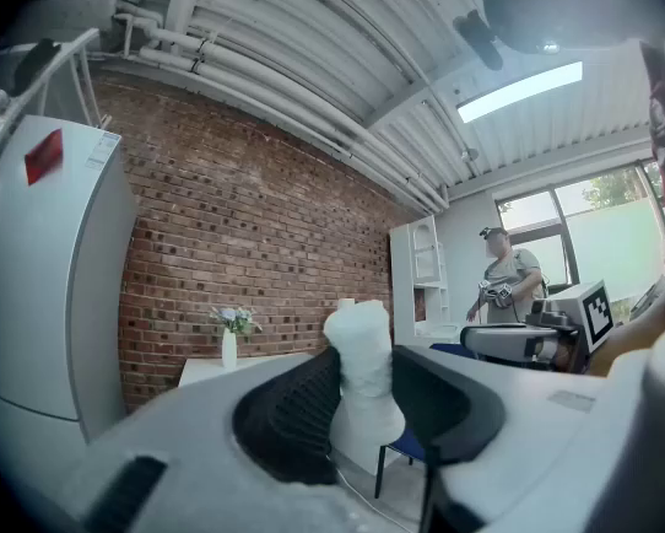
<question>Where along the depth axis is the spot at pixel x=301, y=98, counting from the camera?</question>
<answer>109.8 cm.</answer>
<question>quick check: the spot at pixel x=270, y=186 or the spot at pixel x=249, y=299 closer to cam?</question>
<answer>The spot at pixel x=249, y=299.</answer>
<question>what's the real distance the spot at pixel x=302, y=233 to the brick wall seen at x=232, y=229
Answer 'absent' if you can't see it.</question>
<answer>51.3 cm.</answer>
